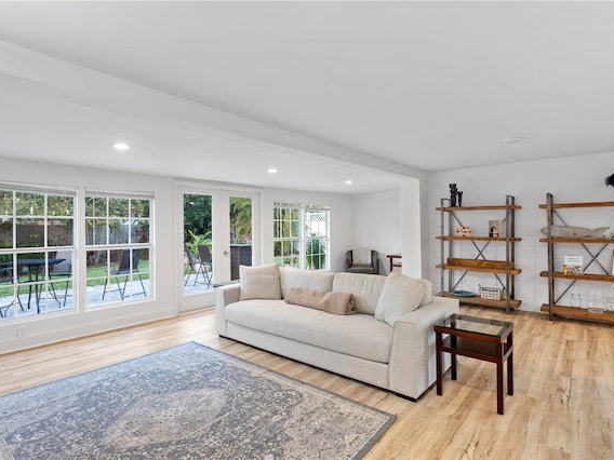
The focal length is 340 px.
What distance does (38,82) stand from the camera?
1.72 m

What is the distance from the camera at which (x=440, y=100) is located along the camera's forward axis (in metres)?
2.46

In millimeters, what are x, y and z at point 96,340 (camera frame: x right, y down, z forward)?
(-2541, 1339, 4157)

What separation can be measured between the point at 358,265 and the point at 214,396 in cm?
557

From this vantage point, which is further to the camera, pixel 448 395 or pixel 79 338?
pixel 79 338

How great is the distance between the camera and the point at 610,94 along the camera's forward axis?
7.83 feet

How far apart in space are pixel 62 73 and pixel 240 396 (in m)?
2.42

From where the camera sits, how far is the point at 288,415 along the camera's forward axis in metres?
2.42

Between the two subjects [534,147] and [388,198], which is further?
[388,198]

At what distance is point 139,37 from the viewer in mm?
1595

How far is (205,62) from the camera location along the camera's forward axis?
6.04 ft

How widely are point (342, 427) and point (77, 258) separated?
12.9ft

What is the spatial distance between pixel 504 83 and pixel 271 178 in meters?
3.92

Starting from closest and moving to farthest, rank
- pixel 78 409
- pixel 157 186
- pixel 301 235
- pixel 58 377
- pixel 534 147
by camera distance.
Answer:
pixel 78 409 < pixel 58 377 < pixel 534 147 < pixel 157 186 < pixel 301 235

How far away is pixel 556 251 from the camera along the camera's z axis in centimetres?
476

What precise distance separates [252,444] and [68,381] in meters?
1.97

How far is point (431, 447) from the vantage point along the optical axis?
2.05m

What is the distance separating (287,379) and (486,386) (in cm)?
165

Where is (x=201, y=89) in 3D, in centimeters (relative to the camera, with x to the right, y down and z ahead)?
(-67, -89, 218)

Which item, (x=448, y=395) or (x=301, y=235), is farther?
(x=301, y=235)

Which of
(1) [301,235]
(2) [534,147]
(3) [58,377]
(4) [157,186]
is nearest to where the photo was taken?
(3) [58,377]

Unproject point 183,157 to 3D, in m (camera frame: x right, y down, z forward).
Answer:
(-1.40, -0.83, 3.90)

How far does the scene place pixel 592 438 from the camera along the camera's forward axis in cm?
210
